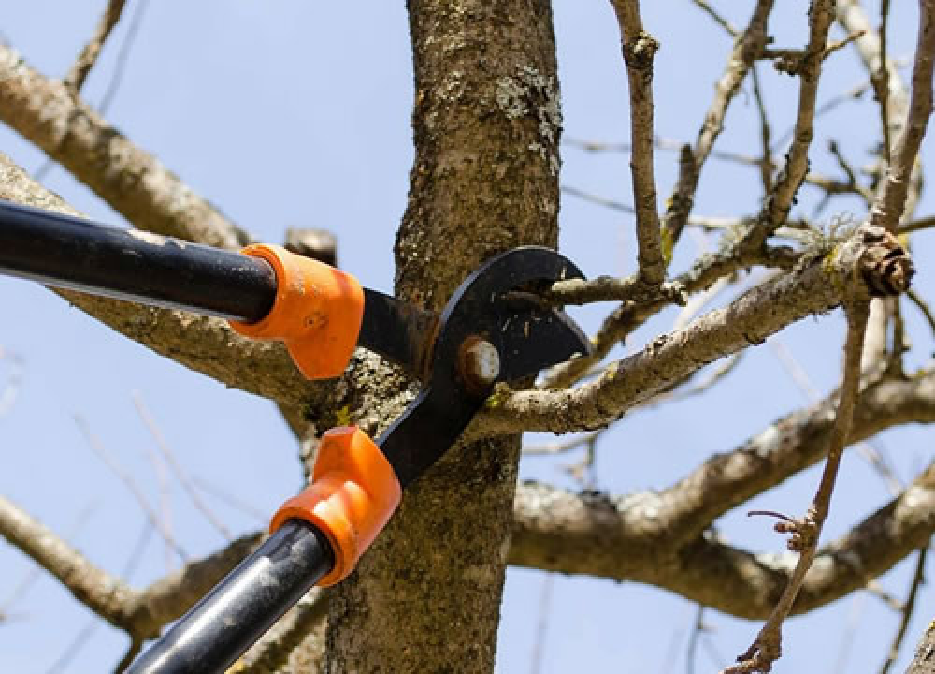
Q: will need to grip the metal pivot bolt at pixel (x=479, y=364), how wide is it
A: 1.7 cm or so.
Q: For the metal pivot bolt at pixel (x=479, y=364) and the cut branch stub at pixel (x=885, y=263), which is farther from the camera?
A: I think the metal pivot bolt.
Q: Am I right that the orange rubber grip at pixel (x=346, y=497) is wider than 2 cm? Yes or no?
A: yes
